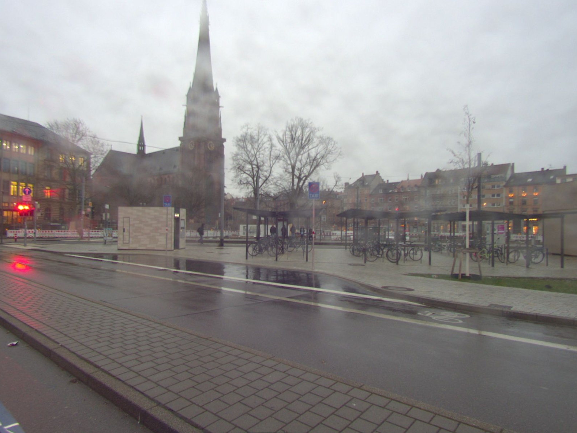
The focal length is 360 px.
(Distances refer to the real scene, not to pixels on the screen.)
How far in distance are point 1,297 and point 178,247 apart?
698 inches

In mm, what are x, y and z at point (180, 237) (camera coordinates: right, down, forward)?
(-7480, 1393, 24474)

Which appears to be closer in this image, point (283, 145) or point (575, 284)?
point (575, 284)

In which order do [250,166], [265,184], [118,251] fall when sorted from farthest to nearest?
[250,166]
[265,184]
[118,251]

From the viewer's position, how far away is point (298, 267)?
14474 millimetres

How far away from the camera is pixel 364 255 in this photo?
60.6 ft

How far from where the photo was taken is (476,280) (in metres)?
12.3

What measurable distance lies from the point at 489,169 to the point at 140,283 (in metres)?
19.9

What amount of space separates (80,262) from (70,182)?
6398cm

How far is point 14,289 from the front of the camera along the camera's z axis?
23.7 feet

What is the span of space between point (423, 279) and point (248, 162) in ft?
192

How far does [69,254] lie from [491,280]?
20734mm

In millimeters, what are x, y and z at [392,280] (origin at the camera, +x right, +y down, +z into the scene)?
(3094, 1864, 10946)

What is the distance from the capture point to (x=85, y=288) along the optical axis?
38.2 m

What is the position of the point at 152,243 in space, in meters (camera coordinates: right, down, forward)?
(-8.83, 1.68, 22.82)

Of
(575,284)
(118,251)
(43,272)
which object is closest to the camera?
(43,272)

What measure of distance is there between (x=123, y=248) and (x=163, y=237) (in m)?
2.84

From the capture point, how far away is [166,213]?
22.8 metres

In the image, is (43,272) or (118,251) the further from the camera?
(118,251)

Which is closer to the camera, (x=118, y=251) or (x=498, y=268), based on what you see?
(x=498, y=268)

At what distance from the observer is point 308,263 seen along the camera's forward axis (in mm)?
17082

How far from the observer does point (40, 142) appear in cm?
6227

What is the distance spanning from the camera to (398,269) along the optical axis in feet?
52.4
